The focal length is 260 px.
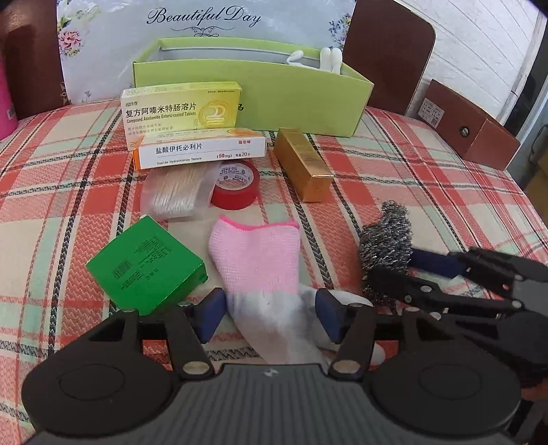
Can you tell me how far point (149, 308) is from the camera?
131 mm

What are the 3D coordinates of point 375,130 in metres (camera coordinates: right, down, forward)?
(0.175, -0.169, 0.374)

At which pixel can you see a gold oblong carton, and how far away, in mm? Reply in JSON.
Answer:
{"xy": [303, 163], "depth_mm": 221}

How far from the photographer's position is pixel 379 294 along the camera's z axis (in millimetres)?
173

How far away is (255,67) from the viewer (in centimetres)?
22.5

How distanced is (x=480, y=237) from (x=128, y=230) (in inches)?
16.56

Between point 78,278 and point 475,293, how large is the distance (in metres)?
0.378

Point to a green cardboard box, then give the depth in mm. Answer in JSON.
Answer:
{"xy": [147, 267], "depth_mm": 147}

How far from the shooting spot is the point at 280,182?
24.5 centimetres

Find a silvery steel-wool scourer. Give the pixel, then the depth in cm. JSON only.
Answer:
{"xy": [387, 240], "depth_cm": 18.2}

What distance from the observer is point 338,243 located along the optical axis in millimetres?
212

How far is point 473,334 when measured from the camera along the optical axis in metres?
0.083

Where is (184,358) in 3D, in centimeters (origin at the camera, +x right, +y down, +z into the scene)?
(-2.5, 3.7, 6.4)

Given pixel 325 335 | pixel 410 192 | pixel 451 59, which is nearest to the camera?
pixel 325 335

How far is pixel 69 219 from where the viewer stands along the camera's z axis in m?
0.173

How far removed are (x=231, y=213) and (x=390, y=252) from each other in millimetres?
132

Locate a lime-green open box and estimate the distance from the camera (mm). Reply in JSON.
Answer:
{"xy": [274, 92], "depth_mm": 256}

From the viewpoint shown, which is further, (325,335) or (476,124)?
(476,124)

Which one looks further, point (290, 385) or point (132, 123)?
point (132, 123)

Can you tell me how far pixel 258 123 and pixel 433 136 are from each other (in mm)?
402

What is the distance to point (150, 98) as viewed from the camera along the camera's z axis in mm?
197
